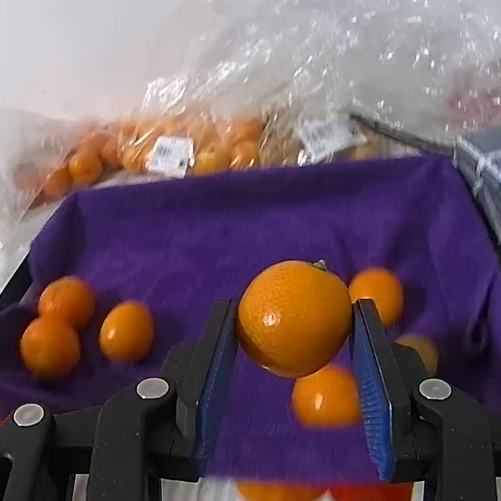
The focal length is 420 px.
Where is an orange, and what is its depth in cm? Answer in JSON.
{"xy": [295, 313], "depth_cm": 10.5}
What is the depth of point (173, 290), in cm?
27.5
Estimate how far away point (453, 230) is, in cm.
24.1
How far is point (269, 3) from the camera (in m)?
0.40
